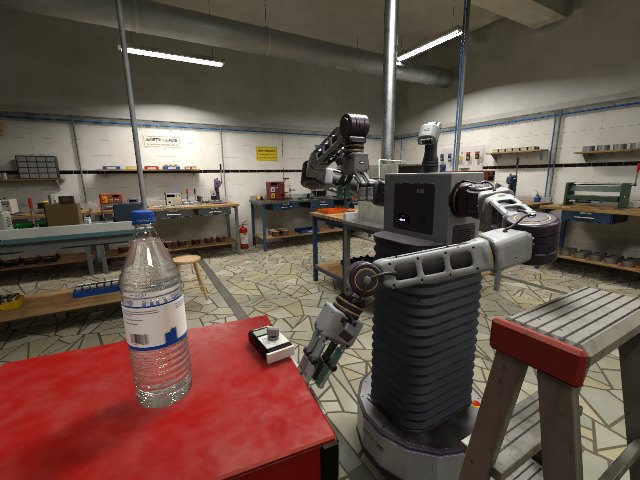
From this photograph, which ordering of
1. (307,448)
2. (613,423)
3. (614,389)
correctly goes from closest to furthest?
(307,448)
(613,423)
(614,389)

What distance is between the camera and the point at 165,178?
5065 millimetres

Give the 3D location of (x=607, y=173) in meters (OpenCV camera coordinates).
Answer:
(3.730, -0.863, 4.030)

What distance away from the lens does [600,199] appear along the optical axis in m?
3.754

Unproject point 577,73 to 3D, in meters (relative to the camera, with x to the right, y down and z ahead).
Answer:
(3.471, -2.244, 4.186)

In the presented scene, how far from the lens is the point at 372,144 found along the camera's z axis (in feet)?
22.953

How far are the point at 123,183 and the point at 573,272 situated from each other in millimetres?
6534

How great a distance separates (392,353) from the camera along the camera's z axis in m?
1.278

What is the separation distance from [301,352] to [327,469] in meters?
1.948

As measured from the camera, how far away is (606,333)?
52.6 cm

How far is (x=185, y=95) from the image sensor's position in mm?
5010

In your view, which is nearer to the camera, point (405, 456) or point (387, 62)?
point (405, 456)

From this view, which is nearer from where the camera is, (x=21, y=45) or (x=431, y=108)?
(x=21, y=45)

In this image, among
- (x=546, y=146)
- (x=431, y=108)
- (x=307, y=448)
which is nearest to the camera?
(x=307, y=448)

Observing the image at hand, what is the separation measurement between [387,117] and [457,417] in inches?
94.28

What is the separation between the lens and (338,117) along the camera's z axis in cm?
645.8

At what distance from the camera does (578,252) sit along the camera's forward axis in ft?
13.172

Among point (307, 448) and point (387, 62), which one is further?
point (387, 62)

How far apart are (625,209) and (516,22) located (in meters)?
3.240

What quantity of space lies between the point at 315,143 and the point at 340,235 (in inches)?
78.59

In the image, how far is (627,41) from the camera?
3.739m

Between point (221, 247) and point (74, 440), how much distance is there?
546.5cm

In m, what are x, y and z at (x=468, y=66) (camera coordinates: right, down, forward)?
(2.630, -3.073, 5.501)
